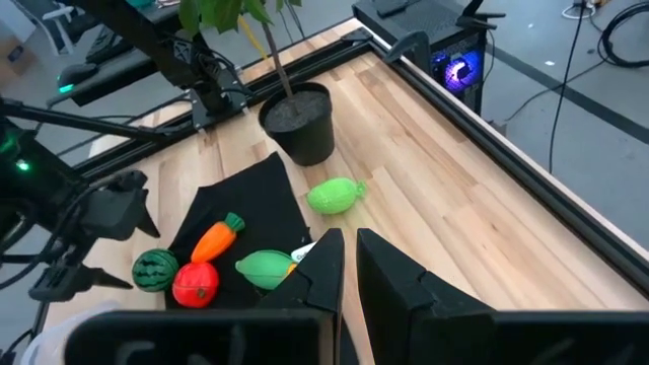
If you cut the picture in two and binned the half with the red fruit at [195, 287], which half, left or right, did you bin? left
Suppose the lime-green fruit at [332, 197] and the red fruit at [195, 287] swapped spots. In the image, which side of the lime-green fruit at [332, 197] would the red fruit at [195, 287] then be on: right or left? right
If this photo were rotated a full 360 degrees, would the carrot at [219, 236] end up to the right or left of the lime-green fruit at [332, 197]? left
